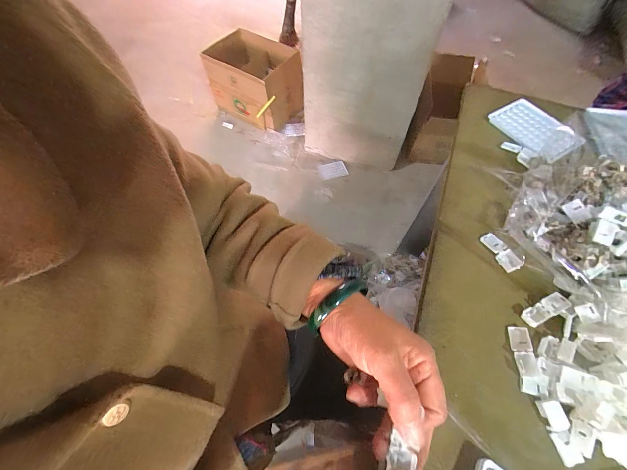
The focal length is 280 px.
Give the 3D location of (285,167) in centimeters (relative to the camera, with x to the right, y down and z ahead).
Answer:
(-13.3, -32.8, 136.2)

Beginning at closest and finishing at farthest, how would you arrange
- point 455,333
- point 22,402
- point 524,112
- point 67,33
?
point 22,402 → point 67,33 → point 455,333 → point 524,112

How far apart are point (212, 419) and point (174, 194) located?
0.568ft

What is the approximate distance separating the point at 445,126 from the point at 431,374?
1.153m

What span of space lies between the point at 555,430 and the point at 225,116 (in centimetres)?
155.2

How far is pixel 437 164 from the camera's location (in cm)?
128.7

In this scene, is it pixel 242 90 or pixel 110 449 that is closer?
pixel 110 449

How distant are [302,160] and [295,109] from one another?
0.872 ft

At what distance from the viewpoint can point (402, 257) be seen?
84.0 centimetres

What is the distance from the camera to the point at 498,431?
0.287 meters

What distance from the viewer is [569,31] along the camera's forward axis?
1543 mm

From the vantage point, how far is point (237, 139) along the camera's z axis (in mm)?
1444

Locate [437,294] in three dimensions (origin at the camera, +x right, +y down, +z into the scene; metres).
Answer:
(0.153, 0.074, 0.348)

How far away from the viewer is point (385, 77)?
0.971 meters

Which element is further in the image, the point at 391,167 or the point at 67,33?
the point at 391,167

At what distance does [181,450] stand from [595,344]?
0.428 metres

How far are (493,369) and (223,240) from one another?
0.330 meters

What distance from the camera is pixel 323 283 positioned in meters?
0.258

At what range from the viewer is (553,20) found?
5.005ft

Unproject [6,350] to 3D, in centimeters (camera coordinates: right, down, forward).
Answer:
(-13.2, 5.0, 12.1)

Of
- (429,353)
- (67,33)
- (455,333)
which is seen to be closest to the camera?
(67,33)

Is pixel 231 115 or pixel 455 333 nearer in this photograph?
pixel 455 333

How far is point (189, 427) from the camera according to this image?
19.9 centimetres
